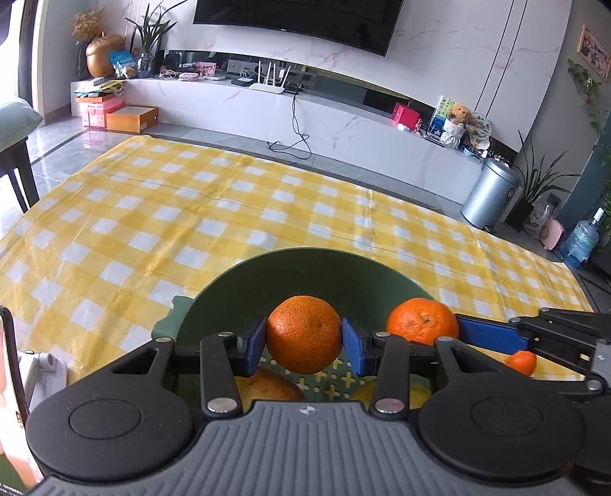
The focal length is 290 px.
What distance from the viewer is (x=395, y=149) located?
1542 mm

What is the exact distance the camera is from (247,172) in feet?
1.478

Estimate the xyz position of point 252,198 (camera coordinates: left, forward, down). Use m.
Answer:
(0.078, 0.399, -0.082)

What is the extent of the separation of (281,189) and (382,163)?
4.420 ft

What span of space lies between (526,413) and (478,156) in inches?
78.13

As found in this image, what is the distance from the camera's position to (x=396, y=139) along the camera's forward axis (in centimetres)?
150.1

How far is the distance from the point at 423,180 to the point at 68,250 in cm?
177.0

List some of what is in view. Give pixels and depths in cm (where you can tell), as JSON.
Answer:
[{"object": "yellowish fruit", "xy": [267, 385]}, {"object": "green bowl", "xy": [306, 267], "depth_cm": 22.1}]

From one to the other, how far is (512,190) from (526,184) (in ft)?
1.754

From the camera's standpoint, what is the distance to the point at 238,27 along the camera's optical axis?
134.0 cm

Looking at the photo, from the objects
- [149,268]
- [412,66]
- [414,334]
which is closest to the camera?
[414,334]

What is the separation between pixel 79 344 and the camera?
180 millimetres

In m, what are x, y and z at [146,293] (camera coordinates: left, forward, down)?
(0.154, 0.241, 0.037)

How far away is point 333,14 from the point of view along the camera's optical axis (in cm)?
119.3

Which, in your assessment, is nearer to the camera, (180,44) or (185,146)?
(185,146)

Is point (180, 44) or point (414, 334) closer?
point (414, 334)

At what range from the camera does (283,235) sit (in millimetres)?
353

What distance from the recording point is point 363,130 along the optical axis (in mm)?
1496
